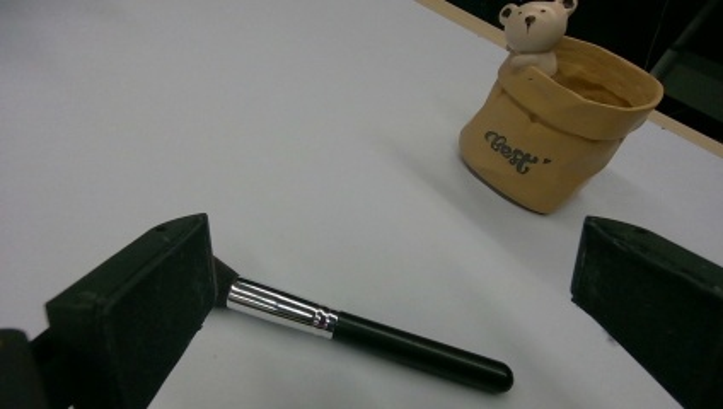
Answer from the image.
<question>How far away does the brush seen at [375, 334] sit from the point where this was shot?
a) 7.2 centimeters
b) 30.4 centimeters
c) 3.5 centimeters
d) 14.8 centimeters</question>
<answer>d) 14.8 centimeters</answer>
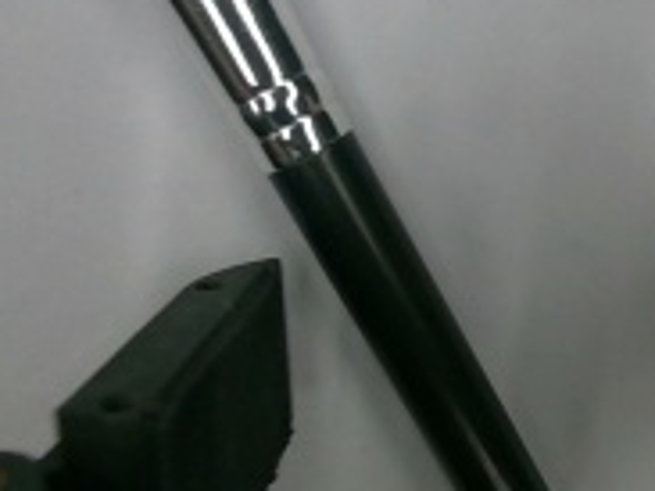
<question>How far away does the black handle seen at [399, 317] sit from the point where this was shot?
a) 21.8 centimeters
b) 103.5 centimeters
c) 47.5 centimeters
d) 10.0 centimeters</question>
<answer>d) 10.0 centimeters</answer>
